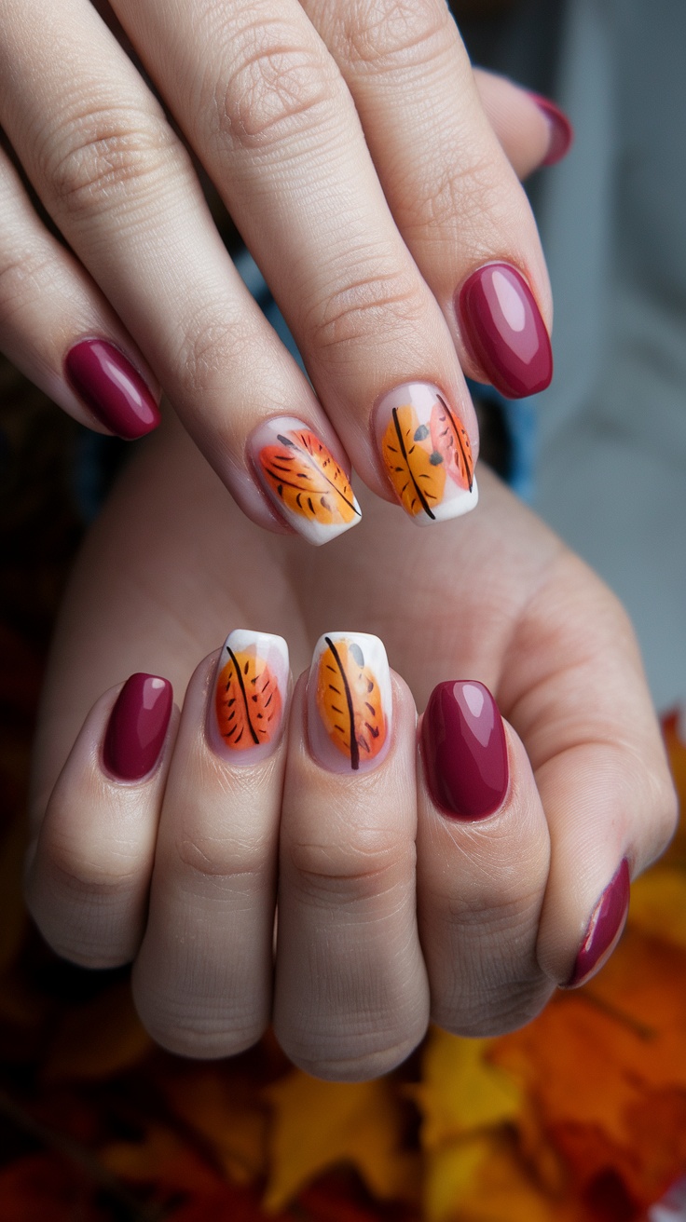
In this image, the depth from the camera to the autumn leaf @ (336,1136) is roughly 0.305 meters.
